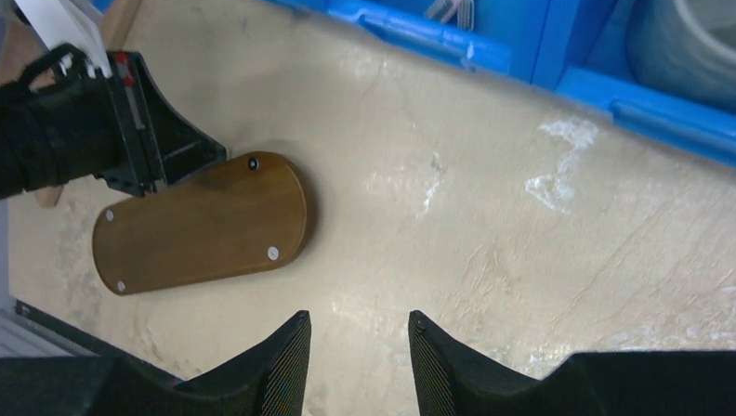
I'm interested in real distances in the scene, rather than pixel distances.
* **Euclidean point (x=132, y=263)–point (x=386, y=281):** 28.4 cm
* **camera-to-point (x=30, y=215) distance:** 57.8 cm
* **point (x=617, y=135) camera range:** 23.9 cm
* **range to point (x=257, y=203):** 33.7 cm
* **point (x=132, y=263) camera distance:** 42.2 cm
